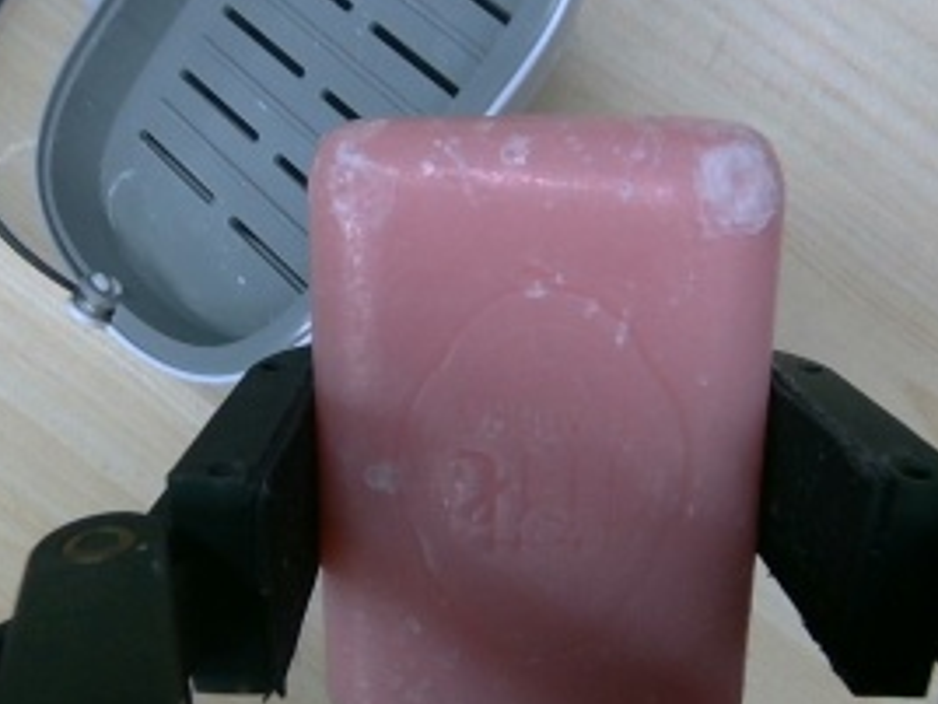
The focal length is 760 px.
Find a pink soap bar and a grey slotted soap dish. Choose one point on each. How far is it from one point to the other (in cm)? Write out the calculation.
Pink soap bar: pixel (547, 246), depth ≈ 7.5 cm
Grey slotted soap dish: pixel (176, 50), depth ≈ 16.7 cm
Difference across the image ≈ 9.1 cm
Depth difference = 16.7 - 7.5 = 9.2 cm
Total distance = √(difference across the image² + depth difference²) = √(9.1² + 9.2²) = 12.9 cm
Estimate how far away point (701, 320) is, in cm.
7.6
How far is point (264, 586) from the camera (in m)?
0.071
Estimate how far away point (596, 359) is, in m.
0.077
